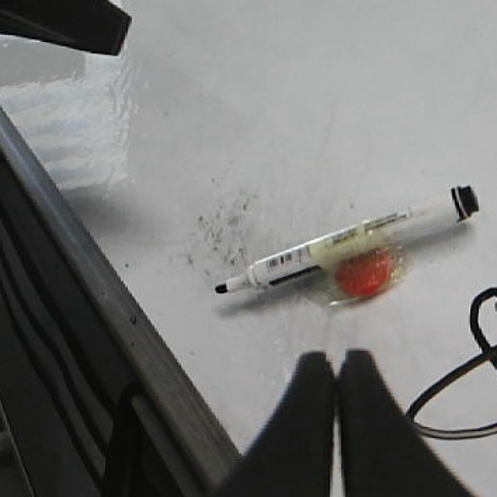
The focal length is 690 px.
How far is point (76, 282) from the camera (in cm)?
43.4
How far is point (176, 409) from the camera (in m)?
0.335
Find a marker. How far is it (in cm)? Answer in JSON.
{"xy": [423, 219], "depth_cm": 31.4}
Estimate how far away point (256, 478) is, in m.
0.075
